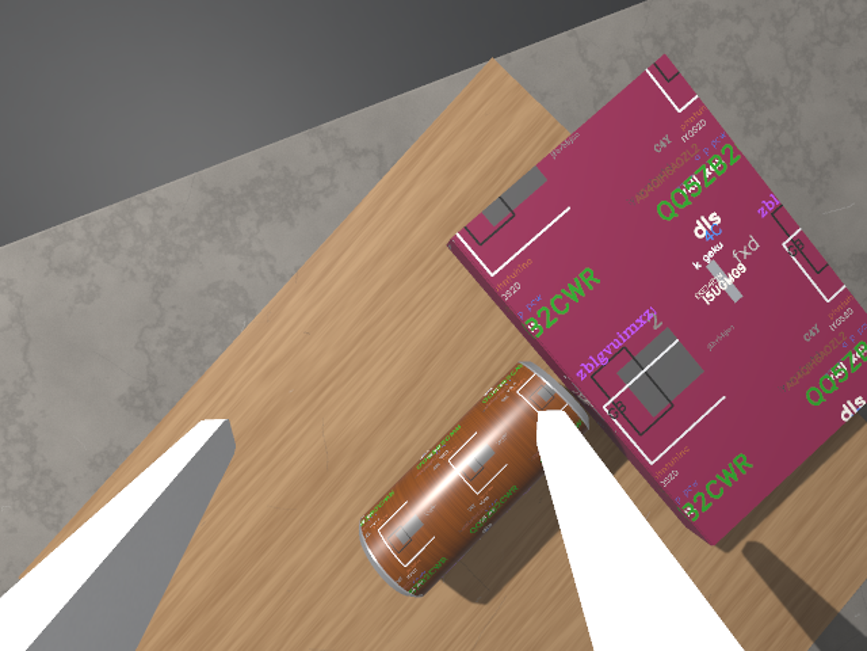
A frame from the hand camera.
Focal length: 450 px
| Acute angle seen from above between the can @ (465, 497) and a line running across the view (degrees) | 44° |
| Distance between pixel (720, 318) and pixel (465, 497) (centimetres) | 18.1cm |
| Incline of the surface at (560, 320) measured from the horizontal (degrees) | 0° |
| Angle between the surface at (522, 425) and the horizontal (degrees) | 20° |
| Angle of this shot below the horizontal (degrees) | 85° |
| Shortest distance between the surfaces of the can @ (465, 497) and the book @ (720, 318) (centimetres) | 0.9cm |
